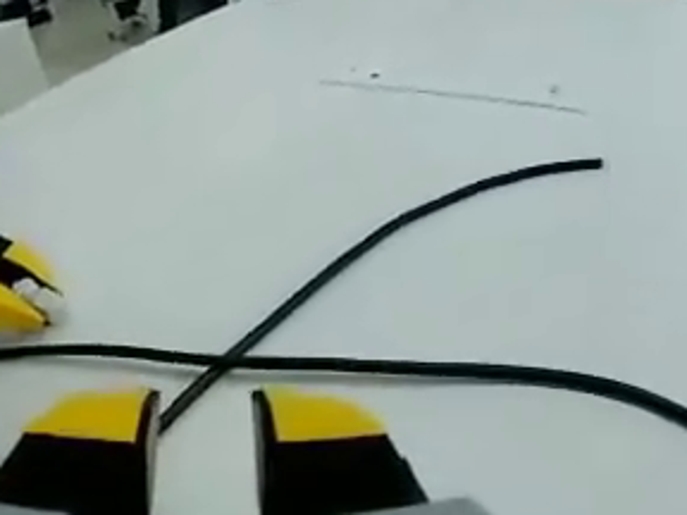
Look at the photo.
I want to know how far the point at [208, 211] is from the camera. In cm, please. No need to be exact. ~35 cm
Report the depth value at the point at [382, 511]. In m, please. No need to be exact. ~0.07 m
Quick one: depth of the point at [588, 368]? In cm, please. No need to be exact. ~22 cm
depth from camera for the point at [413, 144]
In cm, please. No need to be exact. ~40 cm
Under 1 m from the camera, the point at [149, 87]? yes
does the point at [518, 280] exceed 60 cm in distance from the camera no
